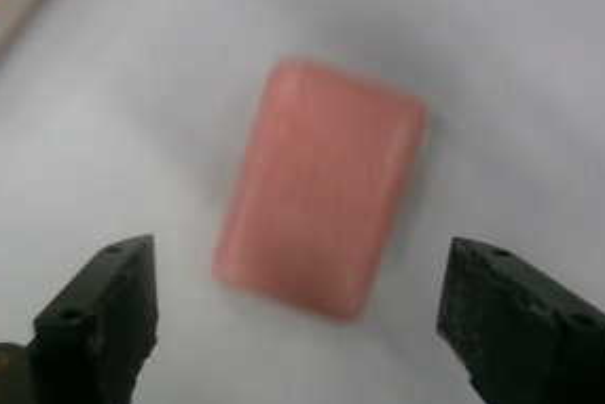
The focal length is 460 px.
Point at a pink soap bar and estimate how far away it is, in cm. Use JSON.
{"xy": [320, 185], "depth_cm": 14.4}
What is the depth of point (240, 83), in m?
0.17
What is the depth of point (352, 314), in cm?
15.2
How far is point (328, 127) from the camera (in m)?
0.14
